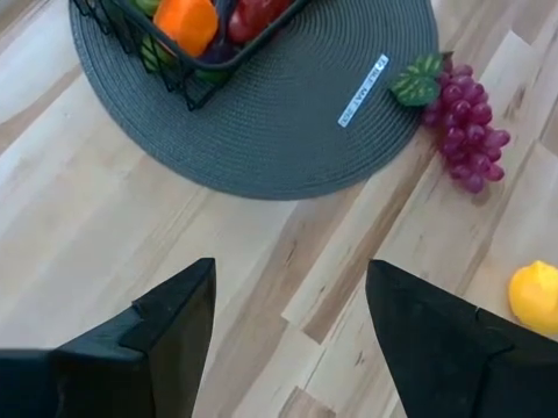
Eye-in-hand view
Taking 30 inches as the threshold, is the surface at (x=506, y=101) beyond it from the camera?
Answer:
no
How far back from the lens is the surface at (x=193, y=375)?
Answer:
0.082 metres
